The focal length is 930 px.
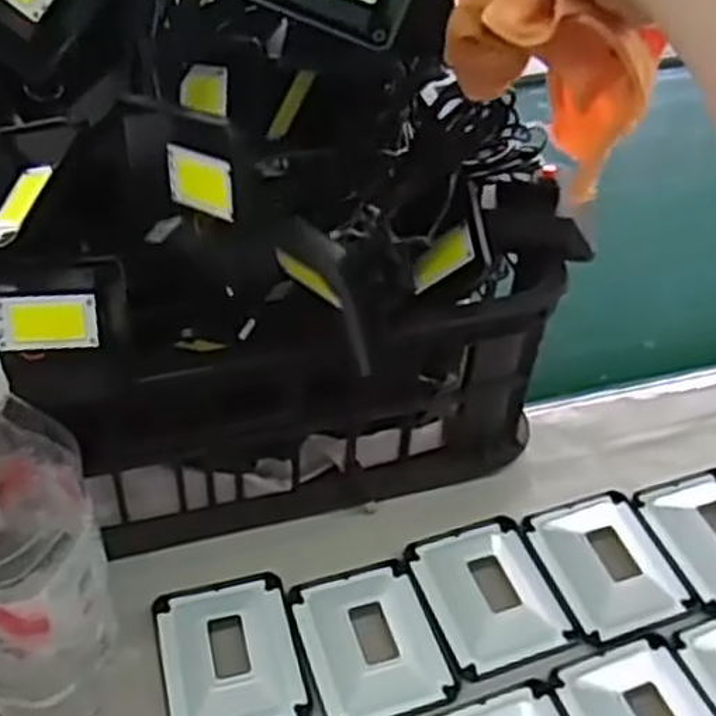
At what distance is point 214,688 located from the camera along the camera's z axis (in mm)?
459

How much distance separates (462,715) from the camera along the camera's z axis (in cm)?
46.4

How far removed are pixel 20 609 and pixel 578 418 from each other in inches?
14.63

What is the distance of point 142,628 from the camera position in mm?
483

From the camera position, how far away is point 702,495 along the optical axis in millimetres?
555

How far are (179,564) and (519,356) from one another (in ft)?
0.719

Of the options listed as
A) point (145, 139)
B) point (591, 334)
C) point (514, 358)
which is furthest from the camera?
point (591, 334)

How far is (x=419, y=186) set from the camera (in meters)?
0.440

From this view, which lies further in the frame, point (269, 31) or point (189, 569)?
point (189, 569)

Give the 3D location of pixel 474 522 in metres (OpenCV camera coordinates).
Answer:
(0.066, 0.093, 0.544)

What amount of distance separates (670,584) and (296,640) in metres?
0.203

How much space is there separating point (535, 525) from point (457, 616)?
7.9 centimetres

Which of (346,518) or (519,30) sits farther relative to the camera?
(346,518)

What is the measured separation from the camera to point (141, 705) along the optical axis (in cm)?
45.7

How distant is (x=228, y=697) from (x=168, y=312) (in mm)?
187

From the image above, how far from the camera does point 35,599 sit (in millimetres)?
359

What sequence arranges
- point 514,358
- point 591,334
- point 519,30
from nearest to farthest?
point 519,30 < point 514,358 < point 591,334

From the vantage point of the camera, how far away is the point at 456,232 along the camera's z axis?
19.37 inches

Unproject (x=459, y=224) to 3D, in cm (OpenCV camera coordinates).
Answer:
(5.3, -7.0, 49.1)

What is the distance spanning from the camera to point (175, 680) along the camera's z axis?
0.465 metres

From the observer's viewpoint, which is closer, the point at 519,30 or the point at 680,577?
the point at 519,30

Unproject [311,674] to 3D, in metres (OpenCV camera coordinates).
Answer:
(-0.023, 0.156, 0.472)

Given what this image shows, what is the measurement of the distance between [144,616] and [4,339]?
17.0cm
